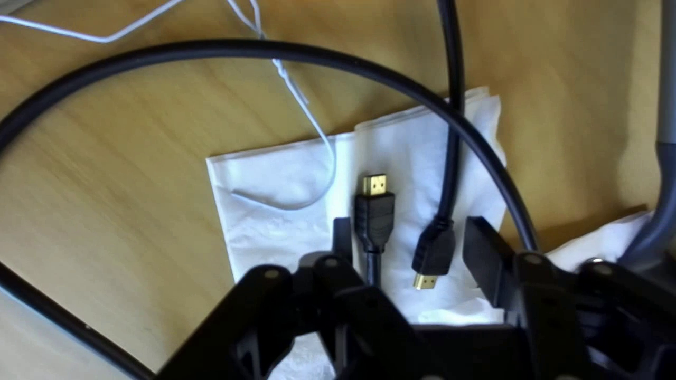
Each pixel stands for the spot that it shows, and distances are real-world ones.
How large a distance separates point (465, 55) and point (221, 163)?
5.16 inches

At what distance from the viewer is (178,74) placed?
174 mm

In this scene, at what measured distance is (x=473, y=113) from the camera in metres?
0.196

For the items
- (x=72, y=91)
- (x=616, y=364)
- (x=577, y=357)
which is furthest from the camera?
(x=72, y=91)

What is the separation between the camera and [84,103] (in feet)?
0.561

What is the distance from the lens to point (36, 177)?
17.5 cm

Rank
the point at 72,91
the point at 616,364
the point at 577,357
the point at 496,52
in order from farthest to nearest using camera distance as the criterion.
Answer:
1. the point at 496,52
2. the point at 72,91
3. the point at 616,364
4. the point at 577,357

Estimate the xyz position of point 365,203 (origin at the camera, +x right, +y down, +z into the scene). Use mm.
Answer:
(12, 6, 192)

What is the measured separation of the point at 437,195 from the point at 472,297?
0.195ft

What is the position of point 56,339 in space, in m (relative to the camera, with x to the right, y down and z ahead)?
(-0.141, 0.073, 0.192)

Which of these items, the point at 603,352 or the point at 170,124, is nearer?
the point at 603,352

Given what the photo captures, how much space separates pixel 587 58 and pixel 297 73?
15.1cm

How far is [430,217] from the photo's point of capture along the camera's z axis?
207 mm

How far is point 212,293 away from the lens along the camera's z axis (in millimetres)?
199

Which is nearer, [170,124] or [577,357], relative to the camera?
[577,357]

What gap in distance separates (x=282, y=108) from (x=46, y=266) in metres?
0.135

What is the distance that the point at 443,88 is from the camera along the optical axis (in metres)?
0.195

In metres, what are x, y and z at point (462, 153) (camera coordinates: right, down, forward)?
(0.062, -0.020, 0.198)

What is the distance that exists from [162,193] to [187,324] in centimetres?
7.0

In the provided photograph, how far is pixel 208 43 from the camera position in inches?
6.62

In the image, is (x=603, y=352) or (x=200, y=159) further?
(x=200, y=159)

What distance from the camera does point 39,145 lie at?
172 millimetres

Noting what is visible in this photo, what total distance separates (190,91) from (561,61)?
0.608 ft
